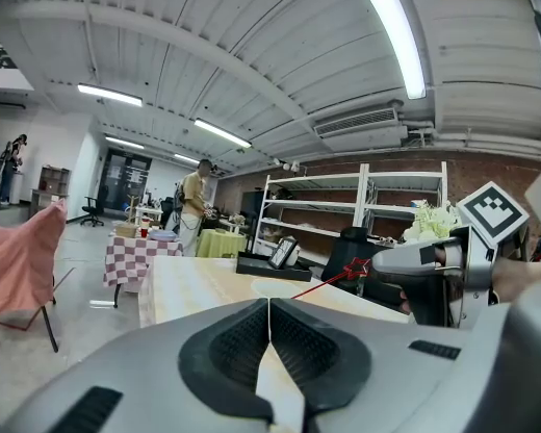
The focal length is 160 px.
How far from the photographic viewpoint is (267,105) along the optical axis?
2.337 m

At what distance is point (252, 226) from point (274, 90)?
116.16 inches

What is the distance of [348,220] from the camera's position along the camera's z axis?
2570 millimetres

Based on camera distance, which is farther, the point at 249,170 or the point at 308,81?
the point at 249,170

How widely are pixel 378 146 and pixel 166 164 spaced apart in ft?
19.157

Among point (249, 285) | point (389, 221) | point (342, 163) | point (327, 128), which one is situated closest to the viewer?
point (249, 285)

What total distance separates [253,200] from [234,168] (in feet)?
6.463

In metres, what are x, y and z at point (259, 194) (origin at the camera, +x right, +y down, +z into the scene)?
(-0.272, -0.562, 3.891)

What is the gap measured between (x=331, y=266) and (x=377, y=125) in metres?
2.052

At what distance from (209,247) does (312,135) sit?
9.175 ft

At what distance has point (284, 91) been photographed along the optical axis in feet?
6.403

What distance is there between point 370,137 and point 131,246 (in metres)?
3.174

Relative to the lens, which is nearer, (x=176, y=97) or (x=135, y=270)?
(x=135, y=270)

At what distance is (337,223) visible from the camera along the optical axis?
2705mm

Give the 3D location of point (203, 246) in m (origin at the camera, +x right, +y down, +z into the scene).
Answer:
(-0.841, 0.369, 1.850)

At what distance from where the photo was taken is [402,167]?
6.538 feet

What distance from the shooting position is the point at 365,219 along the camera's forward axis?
7.453 ft

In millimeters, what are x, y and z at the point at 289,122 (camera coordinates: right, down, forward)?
(360, -1751, 2675)

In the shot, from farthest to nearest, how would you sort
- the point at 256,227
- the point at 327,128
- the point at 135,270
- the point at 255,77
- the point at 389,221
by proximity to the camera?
1. the point at 256,227
2. the point at 327,128
3. the point at 389,221
4. the point at 255,77
5. the point at 135,270

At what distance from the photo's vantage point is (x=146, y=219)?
1166 millimetres

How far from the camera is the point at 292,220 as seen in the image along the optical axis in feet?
11.383

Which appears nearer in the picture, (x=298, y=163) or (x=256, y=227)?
(x=298, y=163)

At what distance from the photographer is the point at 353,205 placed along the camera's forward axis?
1.976 meters
